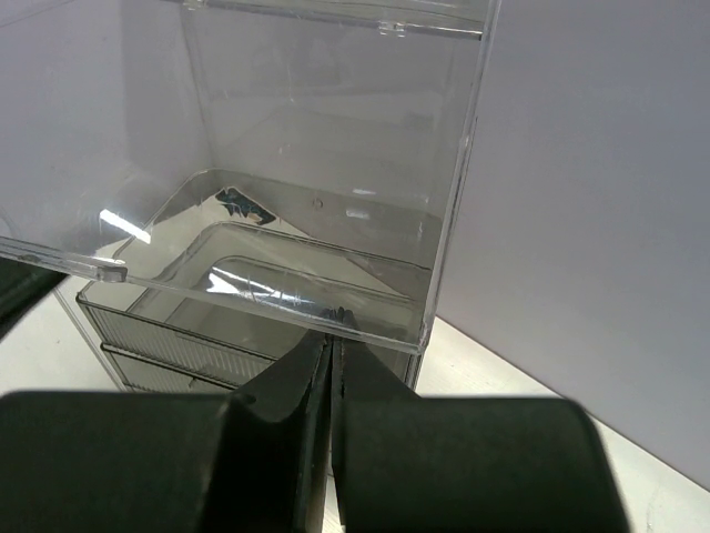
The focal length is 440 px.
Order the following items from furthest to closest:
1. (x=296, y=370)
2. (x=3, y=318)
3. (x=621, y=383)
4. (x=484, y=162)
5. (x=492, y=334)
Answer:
(x=492, y=334) → (x=621, y=383) → (x=484, y=162) → (x=3, y=318) → (x=296, y=370)

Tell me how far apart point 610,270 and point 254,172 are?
1.037ft

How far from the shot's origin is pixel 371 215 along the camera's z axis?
1.300 feet

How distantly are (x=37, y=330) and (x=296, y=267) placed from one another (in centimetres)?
30.7

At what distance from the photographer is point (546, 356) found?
16.95 inches

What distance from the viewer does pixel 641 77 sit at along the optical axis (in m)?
0.26

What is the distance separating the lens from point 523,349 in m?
0.45

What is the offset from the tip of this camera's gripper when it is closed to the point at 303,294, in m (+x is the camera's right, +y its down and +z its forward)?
(-0.045, 0.005, 0.278)

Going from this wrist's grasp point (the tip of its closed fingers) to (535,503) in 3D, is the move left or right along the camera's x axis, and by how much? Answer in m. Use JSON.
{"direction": "right", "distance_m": 0.019}

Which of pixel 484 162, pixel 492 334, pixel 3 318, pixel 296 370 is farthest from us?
pixel 492 334

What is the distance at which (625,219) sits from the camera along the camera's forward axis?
309 mm

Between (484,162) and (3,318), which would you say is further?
(484,162)

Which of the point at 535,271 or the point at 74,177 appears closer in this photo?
the point at 74,177

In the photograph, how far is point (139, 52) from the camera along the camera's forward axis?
309 millimetres

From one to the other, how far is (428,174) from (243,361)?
197 millimetres

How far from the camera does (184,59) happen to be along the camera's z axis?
338 mm

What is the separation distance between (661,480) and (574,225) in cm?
24.7

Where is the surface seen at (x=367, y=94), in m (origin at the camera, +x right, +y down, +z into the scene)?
(0.009, -0.127, 0.308)

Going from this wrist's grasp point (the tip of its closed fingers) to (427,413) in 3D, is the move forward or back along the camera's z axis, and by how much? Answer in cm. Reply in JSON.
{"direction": "back", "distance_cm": 11.6}

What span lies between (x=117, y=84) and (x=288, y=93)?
120 mm

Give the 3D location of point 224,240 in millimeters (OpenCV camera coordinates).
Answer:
(-132, -33, 440)

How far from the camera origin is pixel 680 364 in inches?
13.34

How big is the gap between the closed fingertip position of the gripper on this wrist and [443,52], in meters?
0.20

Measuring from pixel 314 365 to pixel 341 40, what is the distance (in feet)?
0.84

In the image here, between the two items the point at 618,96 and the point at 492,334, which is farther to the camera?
the point at 492,334

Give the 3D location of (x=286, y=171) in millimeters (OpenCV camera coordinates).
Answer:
(-62, -92, 392)

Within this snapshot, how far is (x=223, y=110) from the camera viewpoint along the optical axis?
0.37m
